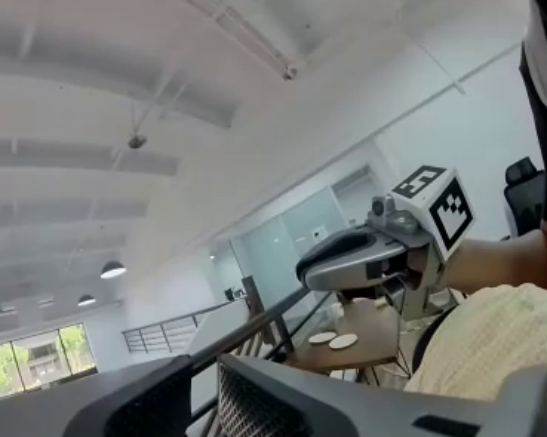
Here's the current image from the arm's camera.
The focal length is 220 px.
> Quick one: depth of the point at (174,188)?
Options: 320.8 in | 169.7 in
169.7 in
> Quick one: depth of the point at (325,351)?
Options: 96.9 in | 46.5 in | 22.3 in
46.5 in
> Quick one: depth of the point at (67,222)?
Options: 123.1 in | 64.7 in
123.1 in
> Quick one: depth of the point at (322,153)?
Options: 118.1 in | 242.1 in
118.1 in
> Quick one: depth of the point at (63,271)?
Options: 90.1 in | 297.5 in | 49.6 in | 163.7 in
163.7 in
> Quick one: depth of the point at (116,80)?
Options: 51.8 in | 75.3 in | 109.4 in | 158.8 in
75.3 in
